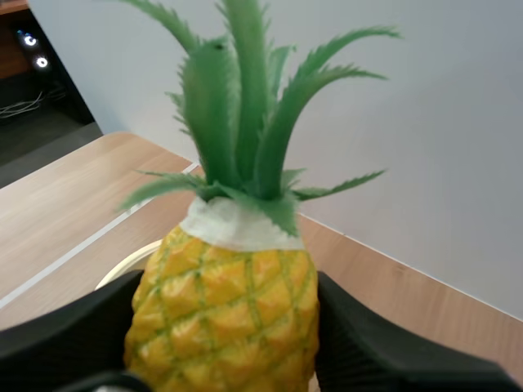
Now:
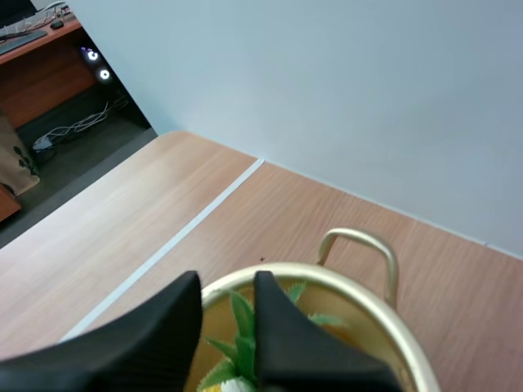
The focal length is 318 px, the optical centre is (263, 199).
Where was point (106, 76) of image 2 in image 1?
[44, 64]
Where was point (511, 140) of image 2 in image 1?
[347, 164]
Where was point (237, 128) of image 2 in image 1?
[178, 136]
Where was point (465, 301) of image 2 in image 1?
[323, 269]
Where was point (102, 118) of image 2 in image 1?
[34, 107]
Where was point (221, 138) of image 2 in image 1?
[164, 142]
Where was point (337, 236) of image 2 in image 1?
hidden
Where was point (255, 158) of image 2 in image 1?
[191, 162]
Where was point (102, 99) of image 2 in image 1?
[35, 87]
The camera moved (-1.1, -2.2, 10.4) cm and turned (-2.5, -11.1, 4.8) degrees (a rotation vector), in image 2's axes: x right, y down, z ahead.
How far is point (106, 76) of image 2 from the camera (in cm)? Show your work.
In image 1: (44, 64)
Lens distortion: small
Without the rotation = (44, 64) rotated by (2.5, 11.1, -4.8) degrees = (113, 78)
Shift in x = 113 - 106 = 7 px, too small to triangulate
Depth by eye ≈ 226.1 cm
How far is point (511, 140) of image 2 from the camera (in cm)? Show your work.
In image 1: (347, 164)
Lens distortion: small
Without the rotation = (347, 164) rotated by (2.5, 11.1, -4.8) degrees = (414, 137)
Shift in x = 414 - 511 = -97 px
Pixels from centre = 414 - 263 = 151 px
Depth = (focal length × move right - pixels from centre × move ahead) / shift = (318 × (-1.1) - 151 × 10.4) / (-97) = (-349.8 - 1570.4) / (-97) = -1920.2 / (-97) = 19.8 cm
